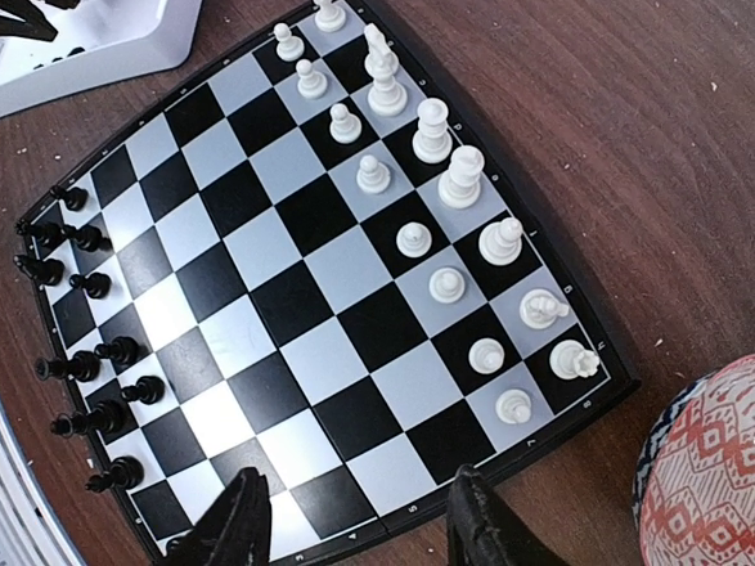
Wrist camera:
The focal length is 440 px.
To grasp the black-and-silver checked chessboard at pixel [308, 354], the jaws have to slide left.
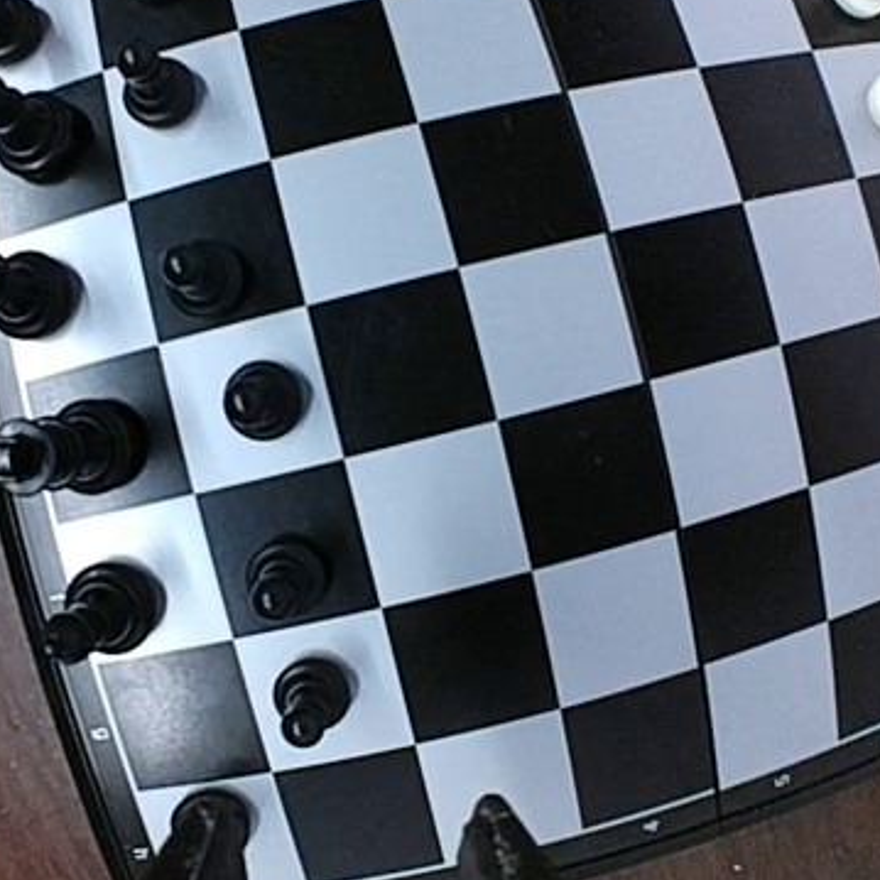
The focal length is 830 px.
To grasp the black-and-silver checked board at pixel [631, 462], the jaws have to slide right.
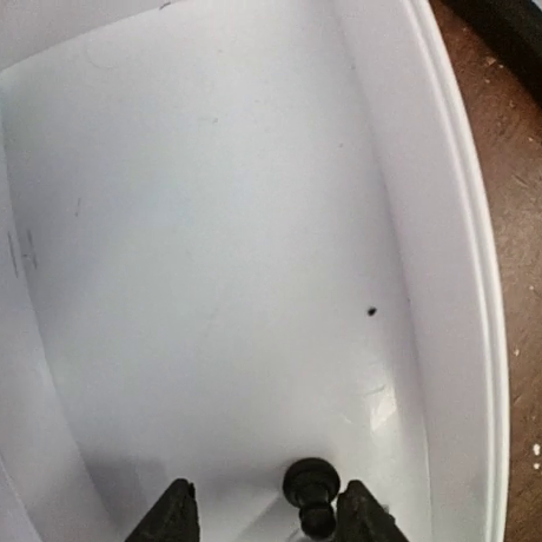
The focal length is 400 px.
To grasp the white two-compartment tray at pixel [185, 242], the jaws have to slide left.
